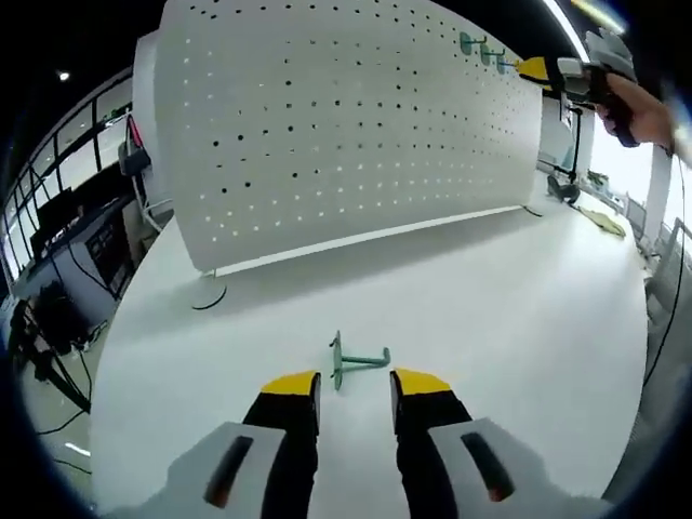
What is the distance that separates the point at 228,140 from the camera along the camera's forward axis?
0.18 meters

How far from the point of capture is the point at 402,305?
0.685ft

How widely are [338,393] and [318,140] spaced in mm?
235

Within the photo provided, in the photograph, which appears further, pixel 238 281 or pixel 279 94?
pixel 238 281

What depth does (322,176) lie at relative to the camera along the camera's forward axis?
9.50 inches

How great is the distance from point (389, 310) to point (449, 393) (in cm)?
12.6

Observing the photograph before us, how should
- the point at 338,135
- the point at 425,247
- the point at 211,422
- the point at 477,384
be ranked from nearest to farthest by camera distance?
the point at 211,422 → the point at 477,384 → the point at 338,135 → the point at 425,247

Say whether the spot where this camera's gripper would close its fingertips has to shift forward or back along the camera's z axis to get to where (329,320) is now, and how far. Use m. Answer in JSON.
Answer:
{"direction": "forward", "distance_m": 0.071}

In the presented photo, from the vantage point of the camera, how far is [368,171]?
0.26 meters

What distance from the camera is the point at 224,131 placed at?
0.17 m

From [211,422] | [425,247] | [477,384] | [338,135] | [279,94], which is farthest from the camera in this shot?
[425,247]

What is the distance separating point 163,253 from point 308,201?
0.29 metres

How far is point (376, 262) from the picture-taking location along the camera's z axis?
0.876 ft

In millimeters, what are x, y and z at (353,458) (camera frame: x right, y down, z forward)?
(1, 116, 100)

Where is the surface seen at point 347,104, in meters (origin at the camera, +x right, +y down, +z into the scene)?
(-0.004, -0.173, 0.203)

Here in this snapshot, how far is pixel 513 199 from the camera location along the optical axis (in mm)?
422

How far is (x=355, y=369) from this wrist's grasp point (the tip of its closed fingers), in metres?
0.04

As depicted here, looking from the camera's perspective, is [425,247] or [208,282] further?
[425,247]

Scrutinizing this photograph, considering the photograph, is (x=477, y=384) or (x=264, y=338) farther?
(x=264, y=338)

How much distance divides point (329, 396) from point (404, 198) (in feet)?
0.85

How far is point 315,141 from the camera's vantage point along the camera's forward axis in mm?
215

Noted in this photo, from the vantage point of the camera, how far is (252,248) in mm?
251

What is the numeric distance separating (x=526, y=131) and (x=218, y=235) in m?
0.60

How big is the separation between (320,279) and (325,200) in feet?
0.30

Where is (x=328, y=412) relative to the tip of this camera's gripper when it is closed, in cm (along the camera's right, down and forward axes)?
(-1.3, 4.6, 0.3)

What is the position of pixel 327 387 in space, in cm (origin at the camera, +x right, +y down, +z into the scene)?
(-1.7, 8.6, 14.3)

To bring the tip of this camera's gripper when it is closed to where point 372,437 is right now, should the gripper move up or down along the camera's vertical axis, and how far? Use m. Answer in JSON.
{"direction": "down", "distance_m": 0.056}
